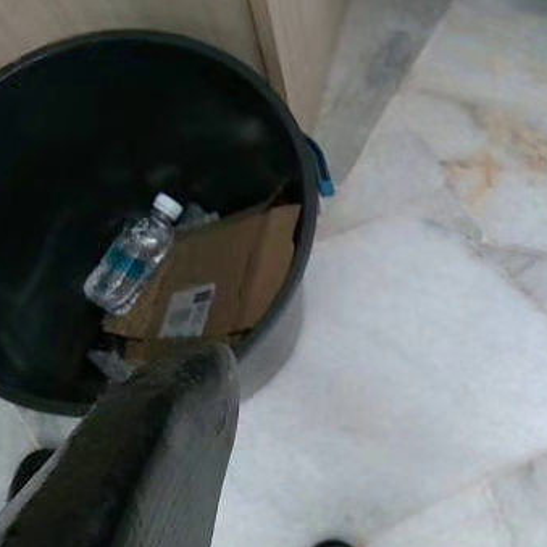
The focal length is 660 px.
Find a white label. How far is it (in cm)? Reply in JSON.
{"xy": [189, 305], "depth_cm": 59.1}
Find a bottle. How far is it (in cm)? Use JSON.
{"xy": [115, 284], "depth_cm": 67.3}
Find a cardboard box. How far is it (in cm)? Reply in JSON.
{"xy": [221, 273], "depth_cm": 56.7}
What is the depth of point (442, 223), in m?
0.743
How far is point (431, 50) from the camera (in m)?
0.787
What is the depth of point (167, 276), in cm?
64.2
